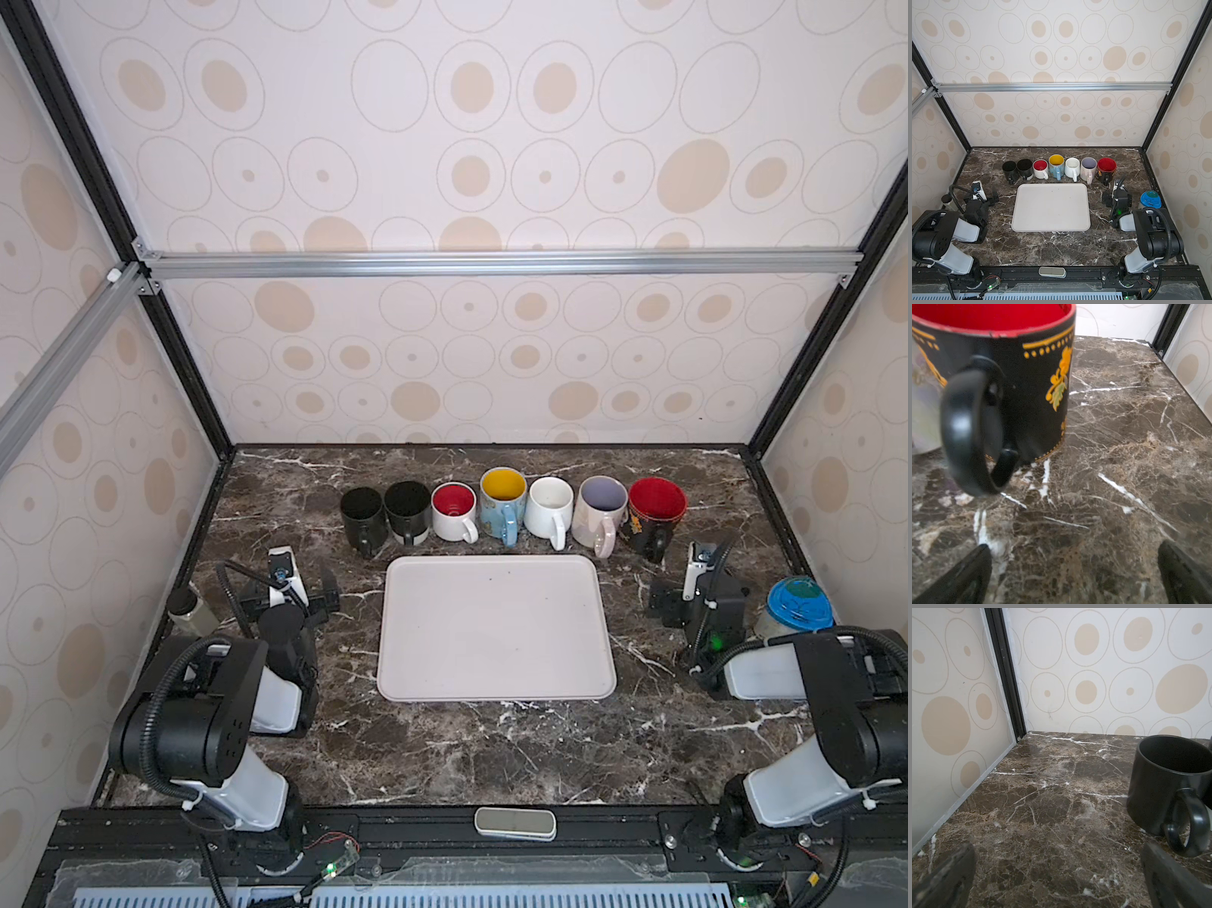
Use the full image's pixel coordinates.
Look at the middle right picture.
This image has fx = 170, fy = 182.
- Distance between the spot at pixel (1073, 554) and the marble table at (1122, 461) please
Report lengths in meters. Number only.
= 0.101
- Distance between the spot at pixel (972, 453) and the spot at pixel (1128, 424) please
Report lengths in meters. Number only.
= 0.190
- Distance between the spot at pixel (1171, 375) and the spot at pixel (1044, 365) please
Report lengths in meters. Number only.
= 0.290
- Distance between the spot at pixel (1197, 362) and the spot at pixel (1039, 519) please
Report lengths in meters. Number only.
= 0.406
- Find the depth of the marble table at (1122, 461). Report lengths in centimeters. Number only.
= 18.3
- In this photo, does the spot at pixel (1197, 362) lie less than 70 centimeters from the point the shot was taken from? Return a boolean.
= True
